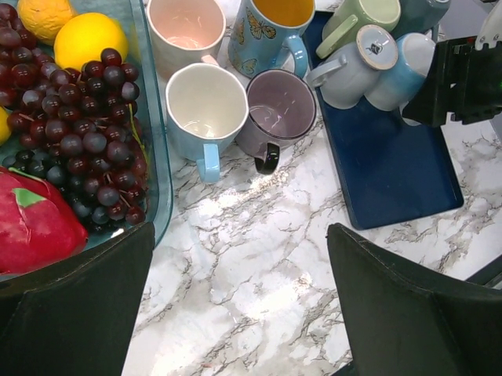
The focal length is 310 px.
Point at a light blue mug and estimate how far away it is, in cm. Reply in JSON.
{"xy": [398, 84], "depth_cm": 45.1}
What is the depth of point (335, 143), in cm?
46.6
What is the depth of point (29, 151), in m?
0.324
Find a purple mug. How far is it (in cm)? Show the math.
Position in the image: (281, 101)
Endpoints: (242, 149), (301, 80)
Apparent size = √((301 - 242)² + (149 - 80)²) = 91 px
Physical size ≈ 11.1 cm
Distance from the camera = focal length · physical size / apparent size = 310 · 11.1 / 91 = 37.8 cm
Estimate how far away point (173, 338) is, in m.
0.353
